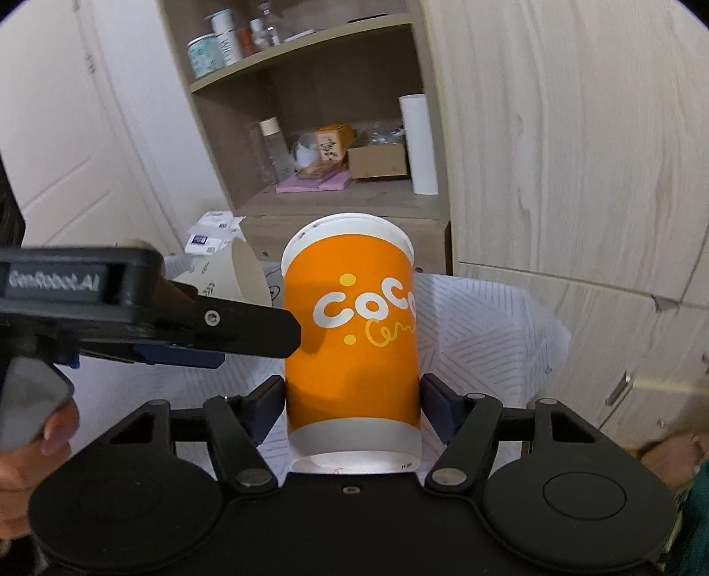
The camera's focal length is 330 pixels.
Input: From this vantage point, how far off is the orange paper cup at 355,346 (metres)? Just the number.
Output: 0.127
Input: the depth at pixel 208,329 (metres)? Just the number.
Output: 0.098
Input: How far from the camera would you say pixel 192,383 is (metres)? Just the number.
Output: 0.223
Input: Tell me the distance between the orange paper cup at 355,346 and pixel 425,95. Measure in metres. Just the number.
Output: 0.409
Input: Which object lies further away from the lens, pixel 425,95 or pixel 187,339?
Output: pixel 425,95
Input: Give me the range from the camera to pixel 131,192. Measure in metres. Just the number.
Output: 1.167
Input: is the camera less than 0.12 m away from pixel 524,107
Output: no
Input: Could you estimate how far pixel 164,92 is from the camera (metres)? Just the number.
Output: 0.910
